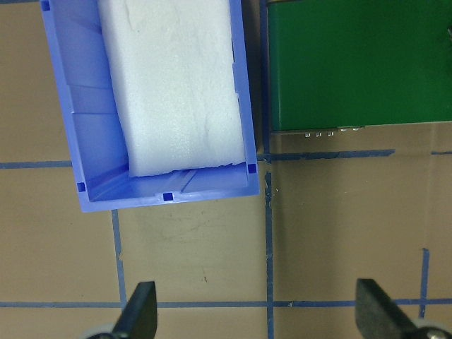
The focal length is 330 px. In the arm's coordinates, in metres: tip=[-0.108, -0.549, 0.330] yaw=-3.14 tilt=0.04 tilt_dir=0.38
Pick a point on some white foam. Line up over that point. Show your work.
White foam: at (168, 46)
Going straight down, the gripper lands at: (248, 199)
Gap right in the picture ≈ -0.102 m
Gap up in the picture ≈ 0.187 m
Picture right, in the arm's axes = (cos(yaw), sin(yaw)) = (cos(-3.14), sin(-3.14)) = (-1.000, -0.002)
Picture up, in the arm's axes = (-sin(yaw), cos(yaw)) = (0.002, -1.000)
Move = gap right · picture right + gap up · picture up = -0.102 · (-1.000, -0.002) + 0.187 · (0.002, -1.000) = (0.102, -0.187) m
Goal = tip + move = (-0.108, -0.549) + (0.102, -0.187) = (-0.006, -0.736) m
Length of the move = √(0.102² + (-0.187)²) = 0.213 m
Lined up already (within 0.02 m)? 0.213 ≥ 0.02, so no
